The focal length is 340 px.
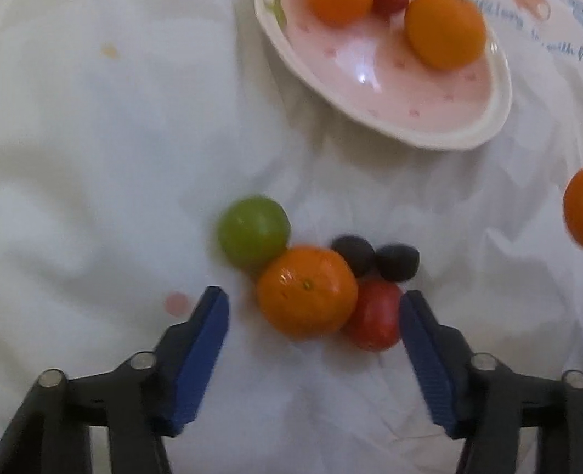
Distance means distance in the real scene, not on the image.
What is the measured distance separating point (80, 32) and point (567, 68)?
0.439 m

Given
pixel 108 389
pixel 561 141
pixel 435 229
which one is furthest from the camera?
pixel 561 141

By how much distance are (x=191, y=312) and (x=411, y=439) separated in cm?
13.3

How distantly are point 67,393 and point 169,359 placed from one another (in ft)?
0.103

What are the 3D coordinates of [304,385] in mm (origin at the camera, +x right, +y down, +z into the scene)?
(5, 72, 153)

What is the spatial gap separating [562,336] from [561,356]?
17 mm

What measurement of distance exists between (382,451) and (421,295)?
0.331ft

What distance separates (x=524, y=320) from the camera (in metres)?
0.176

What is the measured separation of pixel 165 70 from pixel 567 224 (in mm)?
215

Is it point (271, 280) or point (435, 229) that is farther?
point (435, 229)

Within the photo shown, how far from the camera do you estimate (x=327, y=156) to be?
17.7cm

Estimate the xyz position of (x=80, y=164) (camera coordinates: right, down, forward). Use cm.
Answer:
(-9.2, -2.9, 12.4)

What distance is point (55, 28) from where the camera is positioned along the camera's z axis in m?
0.125

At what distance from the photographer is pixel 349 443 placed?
145 mm

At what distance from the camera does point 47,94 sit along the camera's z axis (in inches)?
4.76

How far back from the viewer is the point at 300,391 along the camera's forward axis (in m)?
0.151

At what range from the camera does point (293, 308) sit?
13.6 cm

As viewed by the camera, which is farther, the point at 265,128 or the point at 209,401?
the point at 265,128

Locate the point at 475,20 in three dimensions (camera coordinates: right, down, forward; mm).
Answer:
(123, -144, 168)

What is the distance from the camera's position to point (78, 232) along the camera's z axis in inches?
4.80

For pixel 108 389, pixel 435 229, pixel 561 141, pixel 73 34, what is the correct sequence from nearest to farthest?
pixel 108 389
pixel 73 34
pixel 435 229
pixel 561 141

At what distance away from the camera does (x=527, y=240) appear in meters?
0.195

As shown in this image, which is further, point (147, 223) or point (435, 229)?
point (435, 229)
